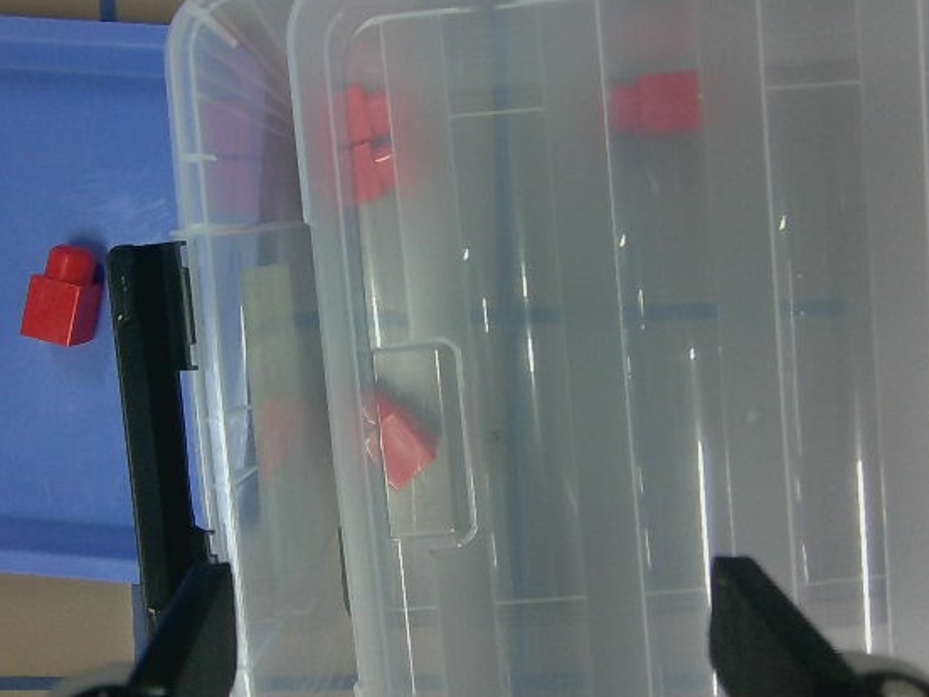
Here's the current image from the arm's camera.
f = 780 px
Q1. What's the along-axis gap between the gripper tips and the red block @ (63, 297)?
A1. 11.7in forward.

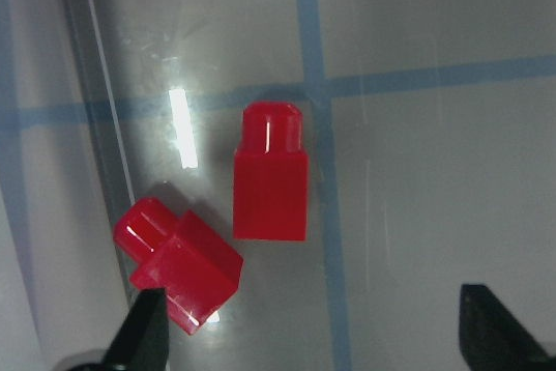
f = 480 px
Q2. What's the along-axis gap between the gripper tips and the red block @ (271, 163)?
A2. 1.7in forward.

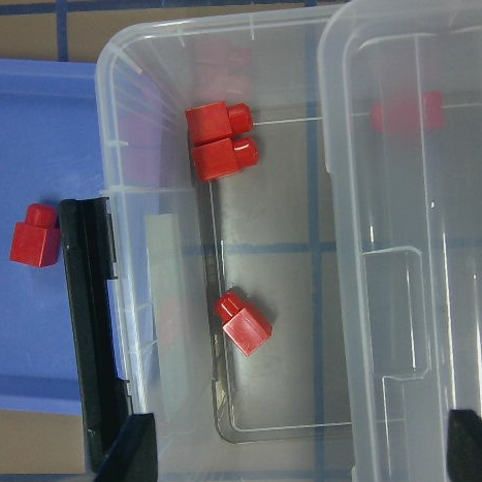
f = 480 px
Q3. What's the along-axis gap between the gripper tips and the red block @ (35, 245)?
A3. 11.3in forward.

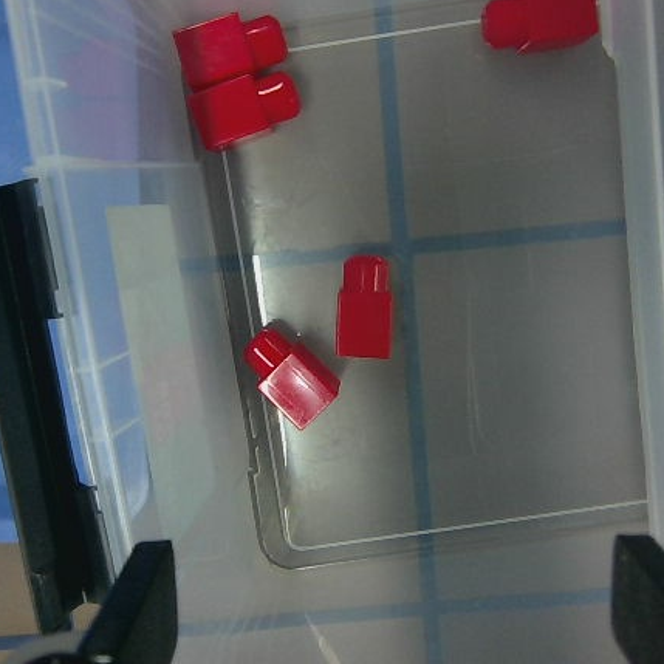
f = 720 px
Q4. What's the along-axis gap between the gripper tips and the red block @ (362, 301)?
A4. 9.5in forward.

